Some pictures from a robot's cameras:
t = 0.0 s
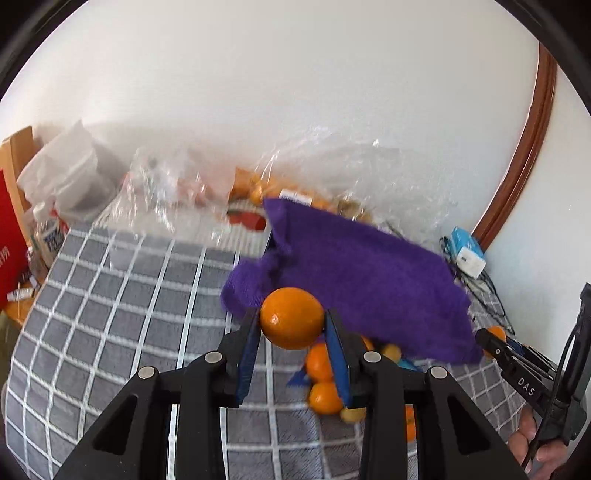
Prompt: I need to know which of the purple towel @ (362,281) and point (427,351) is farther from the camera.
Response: The purple towel @ (362,281)

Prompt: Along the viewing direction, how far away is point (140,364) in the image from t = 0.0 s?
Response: 152 mm

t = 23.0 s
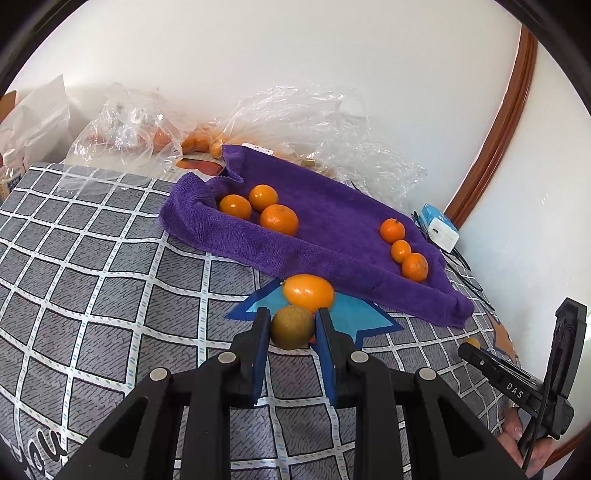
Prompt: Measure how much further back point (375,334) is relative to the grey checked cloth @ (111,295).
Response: 77 mm

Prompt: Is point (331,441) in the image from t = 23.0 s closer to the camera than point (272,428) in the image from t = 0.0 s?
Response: Yes

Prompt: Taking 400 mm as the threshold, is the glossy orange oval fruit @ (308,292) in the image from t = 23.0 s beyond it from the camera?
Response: No

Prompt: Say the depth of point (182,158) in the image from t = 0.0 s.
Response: 295 mm

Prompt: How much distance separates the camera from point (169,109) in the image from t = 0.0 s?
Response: 341 mm

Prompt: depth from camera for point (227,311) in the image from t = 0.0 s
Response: 217 mm

